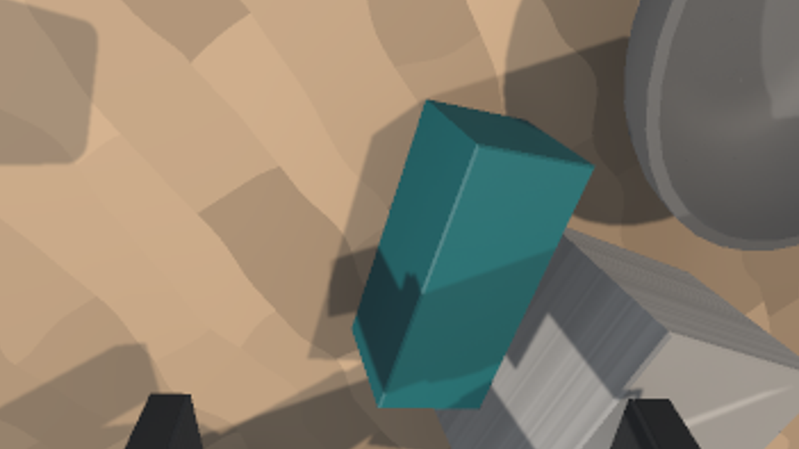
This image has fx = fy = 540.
forward distance from the fingertips along the gripper's axis to the block at column 463, row 254 (centimetres): 1.5
forward distance from the fingertips along the gripper's axis to the box at column 588, row 381 (centimetres): 1.0
forward distance from the fingertips along the gripper's axis to the point at column 586, row 37 (centimetres): 5.6
shift to point the jaws at the box at column 588, row 381 (centimetres; use signs: + is right and up): [4.3, 0.3]
claw alignment to the block at column 463, row 254 (centimetres; use signs: + is right and up): [1.1, 3.6]
required lateral move for the point at column 586, row 37: right
